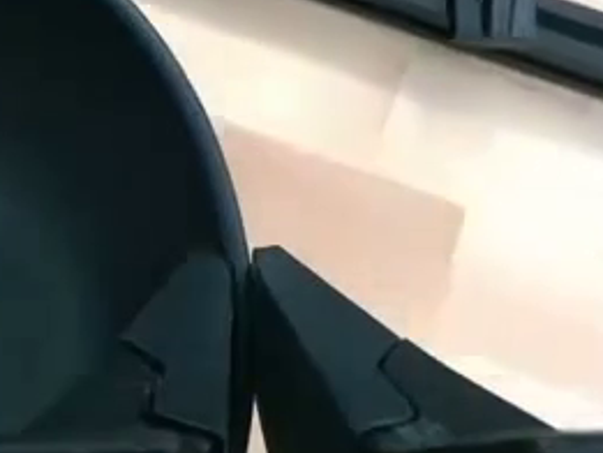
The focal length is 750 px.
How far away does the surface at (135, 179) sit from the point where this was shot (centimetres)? ~12.8 cm
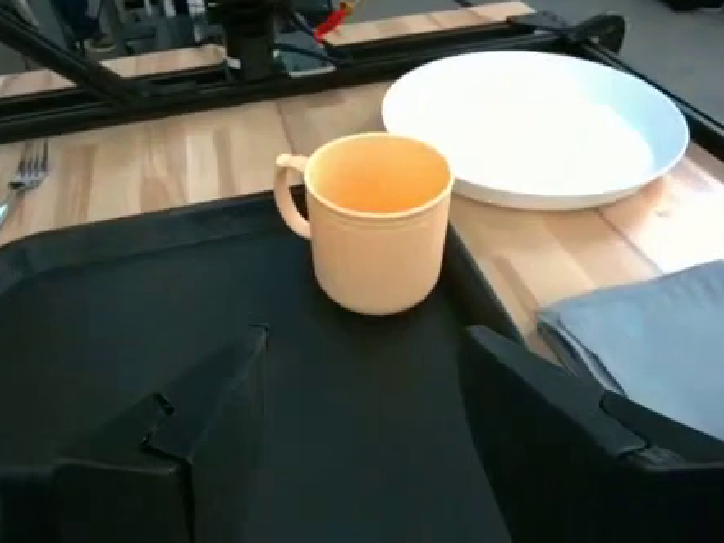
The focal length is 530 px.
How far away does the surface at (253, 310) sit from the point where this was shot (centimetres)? ~35.5 cm
